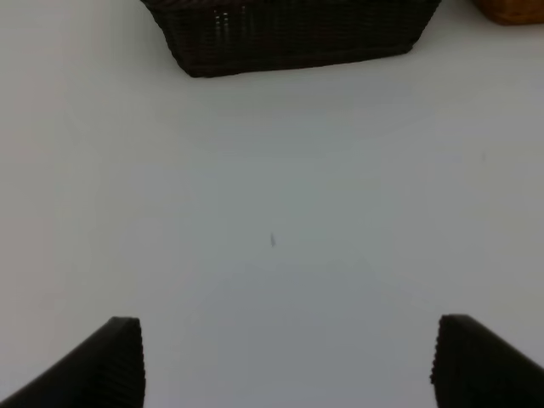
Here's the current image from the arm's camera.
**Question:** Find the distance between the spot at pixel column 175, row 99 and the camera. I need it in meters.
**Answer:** 0.477 meters

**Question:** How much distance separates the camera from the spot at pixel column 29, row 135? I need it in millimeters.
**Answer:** 447 millimeters

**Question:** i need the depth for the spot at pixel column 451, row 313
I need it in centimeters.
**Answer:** 37.1 centimeters

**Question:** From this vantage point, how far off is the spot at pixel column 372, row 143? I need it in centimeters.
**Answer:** 45.7 centimeters

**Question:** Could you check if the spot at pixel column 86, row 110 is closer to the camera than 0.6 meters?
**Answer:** yep

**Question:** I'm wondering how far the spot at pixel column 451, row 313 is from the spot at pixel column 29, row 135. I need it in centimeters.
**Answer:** 37.0 centimeters

